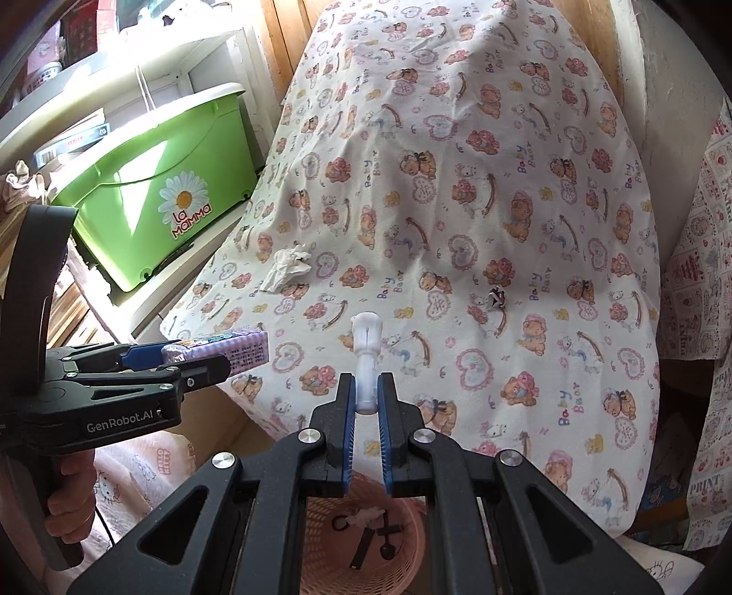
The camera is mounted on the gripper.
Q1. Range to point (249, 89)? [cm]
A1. about 43.2 centimeters

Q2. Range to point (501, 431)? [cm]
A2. about 16.7 centimeters

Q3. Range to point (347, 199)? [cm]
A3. about 31.2 centimeters

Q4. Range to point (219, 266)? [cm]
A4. about 39.7 centimeters

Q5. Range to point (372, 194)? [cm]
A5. about 28.2 centimeters

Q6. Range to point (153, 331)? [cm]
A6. about 39.5 centimeters

